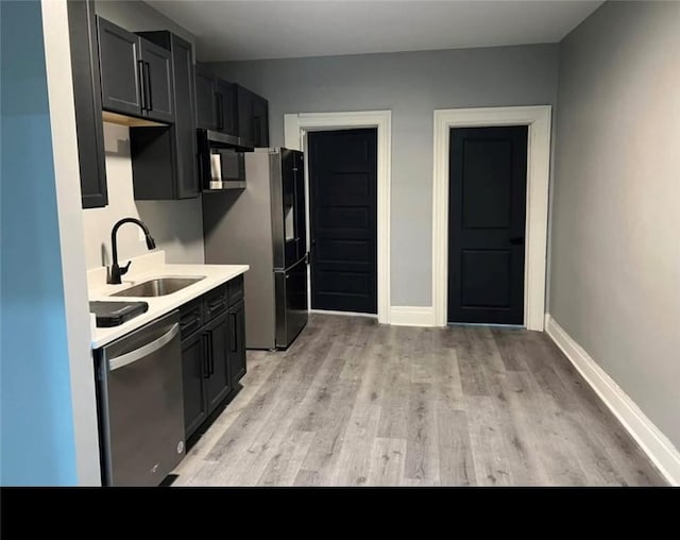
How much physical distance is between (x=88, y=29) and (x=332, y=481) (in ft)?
8.12

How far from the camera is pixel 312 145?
5.70m

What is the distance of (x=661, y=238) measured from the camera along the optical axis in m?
2.72

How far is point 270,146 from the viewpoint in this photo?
543cm

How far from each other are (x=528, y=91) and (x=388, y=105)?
1.34m

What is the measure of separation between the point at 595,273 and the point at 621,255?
52 centimetres

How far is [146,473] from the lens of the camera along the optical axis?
231 centimetres

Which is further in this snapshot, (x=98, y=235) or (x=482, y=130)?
(x=482, y=130)

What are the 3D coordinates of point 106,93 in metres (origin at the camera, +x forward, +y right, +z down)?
(2.62, -1.18, -0.89)

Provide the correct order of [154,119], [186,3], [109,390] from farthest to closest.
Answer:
1. [186,3]
2. [154,119]
3. [109,390]

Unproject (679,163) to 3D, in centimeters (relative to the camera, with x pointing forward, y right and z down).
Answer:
(253, 165, -52)

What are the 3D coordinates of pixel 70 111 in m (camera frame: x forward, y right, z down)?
(1.66, -0.86, -0.51)

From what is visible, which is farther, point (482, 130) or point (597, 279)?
point (482, 130)

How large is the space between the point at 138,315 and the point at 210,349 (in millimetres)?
854

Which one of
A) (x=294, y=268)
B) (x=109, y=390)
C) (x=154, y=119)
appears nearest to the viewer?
(x=109, y=390)

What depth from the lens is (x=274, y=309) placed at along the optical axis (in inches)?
179

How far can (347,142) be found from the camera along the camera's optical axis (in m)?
5.61

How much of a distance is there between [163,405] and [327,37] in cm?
350

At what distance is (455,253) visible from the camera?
5.46m

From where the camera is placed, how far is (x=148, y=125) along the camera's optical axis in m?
3.35

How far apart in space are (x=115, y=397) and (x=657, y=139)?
2.95m

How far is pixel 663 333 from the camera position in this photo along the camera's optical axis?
8.86 feet
